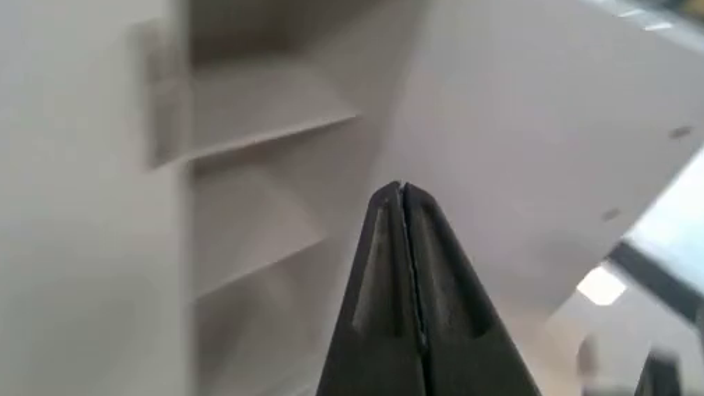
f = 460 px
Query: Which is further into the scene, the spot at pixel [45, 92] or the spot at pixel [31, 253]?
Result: The spot at pixel [31, 253]
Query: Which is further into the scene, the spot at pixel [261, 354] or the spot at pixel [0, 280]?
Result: The spot at pixel [261, 354]
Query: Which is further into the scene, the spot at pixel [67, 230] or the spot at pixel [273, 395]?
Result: The spot at pixel [273, 395]
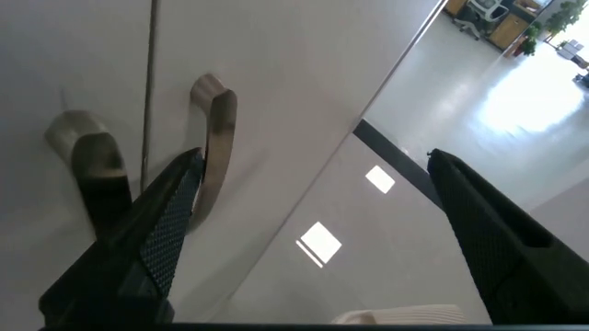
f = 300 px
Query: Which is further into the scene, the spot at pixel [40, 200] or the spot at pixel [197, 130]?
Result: The spot at pixel [197, 130]
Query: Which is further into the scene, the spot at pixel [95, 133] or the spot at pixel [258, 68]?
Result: The spot at pixel [258, 68]
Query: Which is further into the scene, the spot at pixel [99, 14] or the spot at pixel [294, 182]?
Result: The spot at pixel [294, 182]
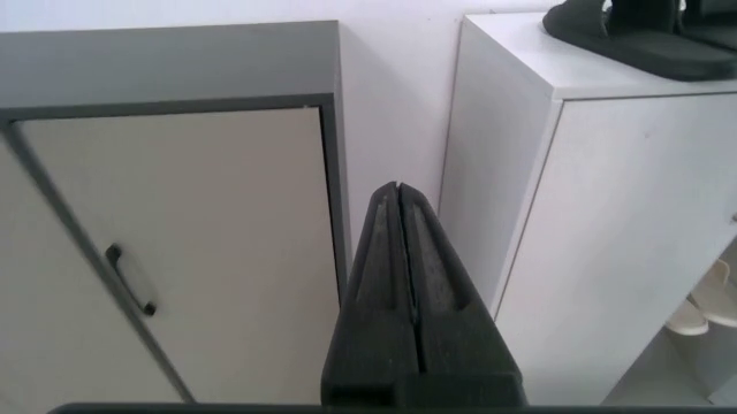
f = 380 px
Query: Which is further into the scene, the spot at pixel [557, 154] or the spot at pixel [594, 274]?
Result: The spot at pixel [594, 274]
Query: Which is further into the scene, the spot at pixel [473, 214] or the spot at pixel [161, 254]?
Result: The spot at pixel [473, 214]
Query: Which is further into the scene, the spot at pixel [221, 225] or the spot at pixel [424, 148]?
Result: The spot at pixel [424, 148]
